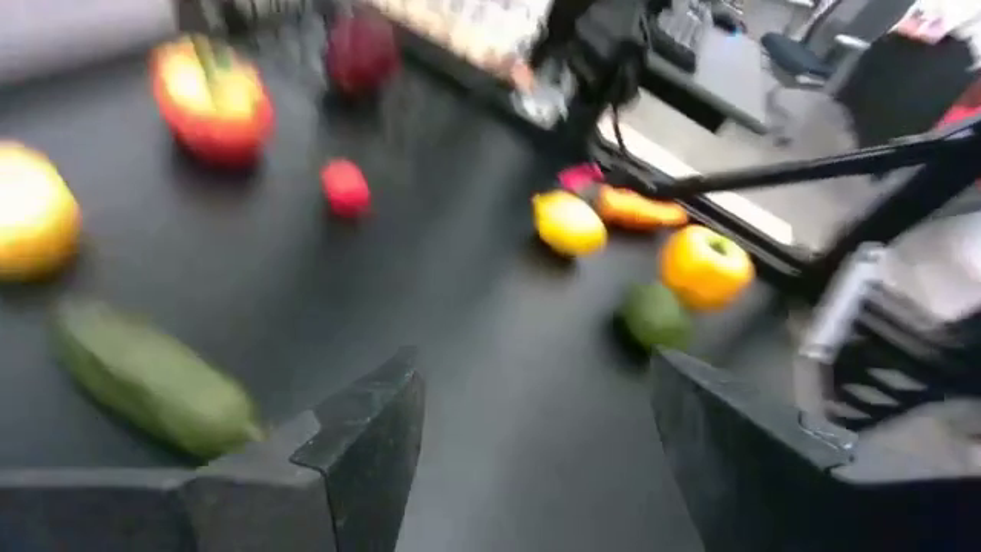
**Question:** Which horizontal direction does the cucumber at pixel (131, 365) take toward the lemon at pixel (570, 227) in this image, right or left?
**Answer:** right

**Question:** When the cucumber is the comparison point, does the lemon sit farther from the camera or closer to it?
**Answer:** farther

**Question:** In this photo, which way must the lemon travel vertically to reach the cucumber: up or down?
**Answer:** down

